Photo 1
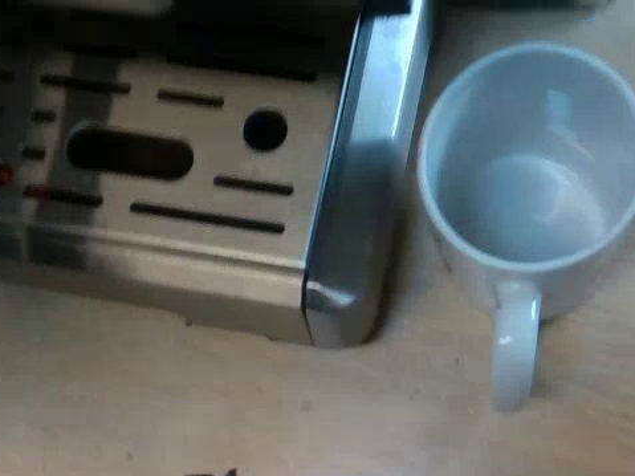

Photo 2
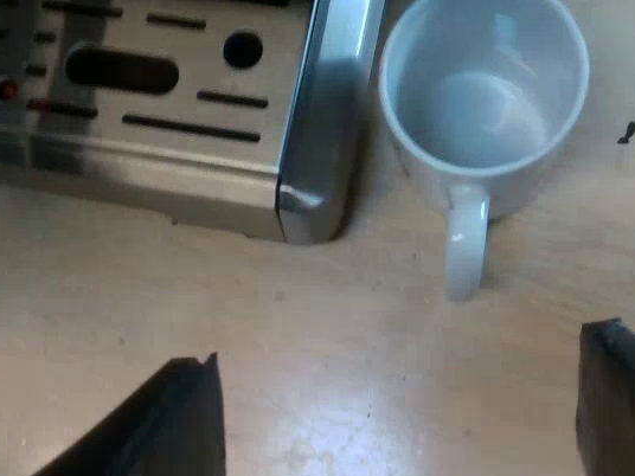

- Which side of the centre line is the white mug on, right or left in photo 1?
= right
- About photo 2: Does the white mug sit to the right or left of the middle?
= right
